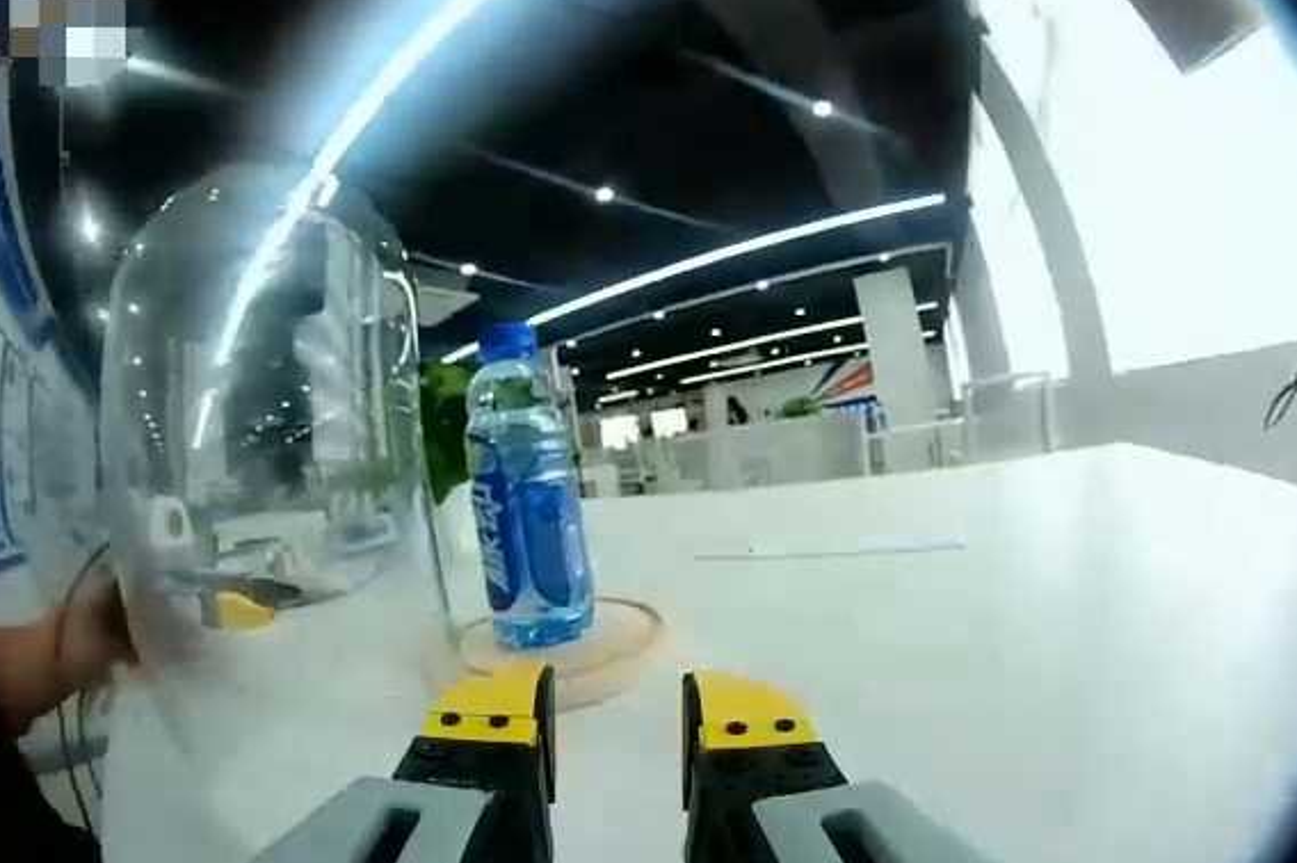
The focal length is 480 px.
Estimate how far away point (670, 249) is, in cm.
406.5
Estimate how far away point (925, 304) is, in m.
4.853
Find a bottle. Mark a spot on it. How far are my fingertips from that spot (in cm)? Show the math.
Where the fingertips would meet: pixel (661, 636), depth ≈ 12.8 cm
Bottle: pixel (524, 487), depth ≈ 28.5 cm
Ahead = object depth − fingertip depth = 28.5 − 12.8 = 15.7 cm
Right of the fingertips ≈ -6.9 cm
Down from the fingertips ≈ -2.7 cm
Straight-line distance = √(ahead² + right² + down²) = √(15.7² + (-6.9)² + (-2.7)²) = 17.4 cm
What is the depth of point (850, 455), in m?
1.068
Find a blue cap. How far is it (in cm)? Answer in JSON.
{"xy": [508, 339], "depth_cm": 30.9}
